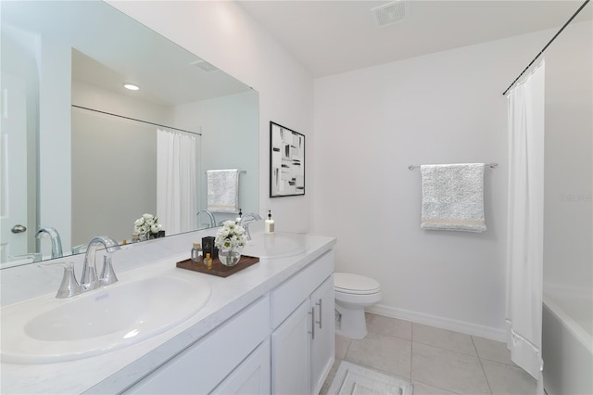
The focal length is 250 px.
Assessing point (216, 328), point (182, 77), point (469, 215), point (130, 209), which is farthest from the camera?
point (469, 215)

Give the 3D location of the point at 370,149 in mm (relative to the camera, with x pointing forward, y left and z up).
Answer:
(2438, -719, 466)

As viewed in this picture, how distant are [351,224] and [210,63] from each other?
6.06ft

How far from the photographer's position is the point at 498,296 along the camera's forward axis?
2.02 metres

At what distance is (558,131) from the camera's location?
5.85 ft

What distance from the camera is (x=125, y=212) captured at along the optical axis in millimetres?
1061

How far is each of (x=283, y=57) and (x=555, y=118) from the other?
2.09m

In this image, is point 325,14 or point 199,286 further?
point 325,14

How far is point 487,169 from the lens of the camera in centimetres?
203

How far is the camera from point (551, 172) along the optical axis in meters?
1.79

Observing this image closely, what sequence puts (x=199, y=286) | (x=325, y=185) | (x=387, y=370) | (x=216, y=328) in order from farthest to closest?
(x=325, y=185) → (x=387, y=370) → (x=199, y=286) → (x=216, y=328)

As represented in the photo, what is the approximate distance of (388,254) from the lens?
7.81ft

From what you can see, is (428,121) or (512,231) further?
(428,121)

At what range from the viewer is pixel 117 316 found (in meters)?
0.81

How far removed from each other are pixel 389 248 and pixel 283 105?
1.64 m

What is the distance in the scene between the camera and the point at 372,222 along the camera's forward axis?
2439mm

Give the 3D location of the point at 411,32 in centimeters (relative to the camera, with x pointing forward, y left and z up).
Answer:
(191, -88, 126)

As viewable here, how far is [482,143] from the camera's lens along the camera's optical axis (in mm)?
2047

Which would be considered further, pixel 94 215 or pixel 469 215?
pixel 469 215

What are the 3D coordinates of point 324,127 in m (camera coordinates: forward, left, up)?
(2.65, -0.30, 0.74)

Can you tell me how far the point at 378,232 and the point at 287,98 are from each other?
150cm

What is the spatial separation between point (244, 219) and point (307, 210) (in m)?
1.11

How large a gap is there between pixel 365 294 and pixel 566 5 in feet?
7.70
